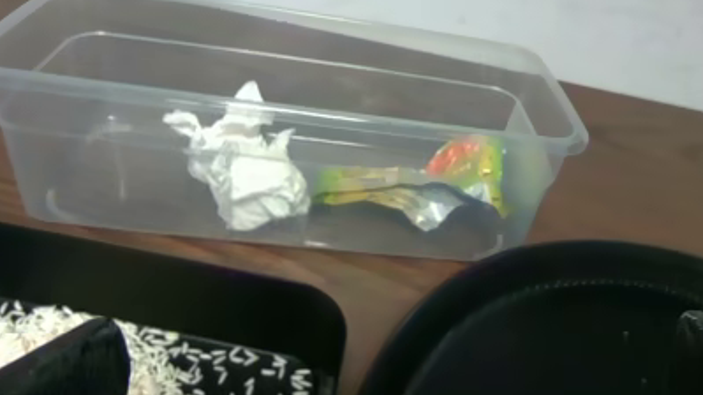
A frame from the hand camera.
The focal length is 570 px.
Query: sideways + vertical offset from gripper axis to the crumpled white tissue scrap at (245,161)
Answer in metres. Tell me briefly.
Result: Go 0.079m left and 0.066m down.
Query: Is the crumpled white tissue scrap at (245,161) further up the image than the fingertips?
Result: Yes.
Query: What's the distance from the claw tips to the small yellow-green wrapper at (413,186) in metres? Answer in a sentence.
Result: The small yellow-green wrapper at (413,186) lies roughly 0.220m from the fingertips.
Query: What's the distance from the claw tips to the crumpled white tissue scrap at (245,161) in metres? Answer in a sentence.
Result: The crumpled white tissue scrap at (245,161) lies roughly 0.217m from the fingertips.
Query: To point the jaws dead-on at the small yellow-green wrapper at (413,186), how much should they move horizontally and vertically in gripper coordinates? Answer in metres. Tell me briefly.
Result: You'd move 0.008m right and 0.087m down.
